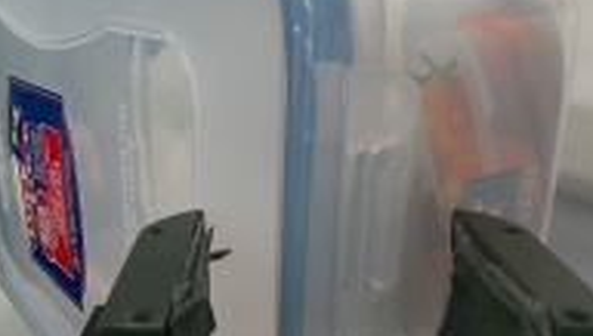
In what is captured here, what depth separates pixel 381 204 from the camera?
9.5 cm

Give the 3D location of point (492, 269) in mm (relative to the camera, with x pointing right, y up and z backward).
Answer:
(26, -14, -90)

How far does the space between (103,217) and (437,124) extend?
0.11 metres

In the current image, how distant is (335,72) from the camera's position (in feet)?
0.29

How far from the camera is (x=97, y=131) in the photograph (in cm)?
17.7

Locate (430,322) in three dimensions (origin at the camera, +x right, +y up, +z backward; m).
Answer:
(0.023, -0.027, -0.115)

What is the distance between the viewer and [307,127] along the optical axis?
0.288 feet

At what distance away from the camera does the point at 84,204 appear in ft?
0.63

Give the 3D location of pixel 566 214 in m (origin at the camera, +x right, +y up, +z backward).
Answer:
(0.111, -0.020, -0.278)

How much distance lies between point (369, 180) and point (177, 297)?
3.1cm

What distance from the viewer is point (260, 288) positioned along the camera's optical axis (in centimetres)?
10.3

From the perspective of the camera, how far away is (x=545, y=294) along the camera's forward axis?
80mm

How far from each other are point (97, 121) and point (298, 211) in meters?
0.10

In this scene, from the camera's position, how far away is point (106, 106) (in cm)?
17.0

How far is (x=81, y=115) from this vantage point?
0.603 ft
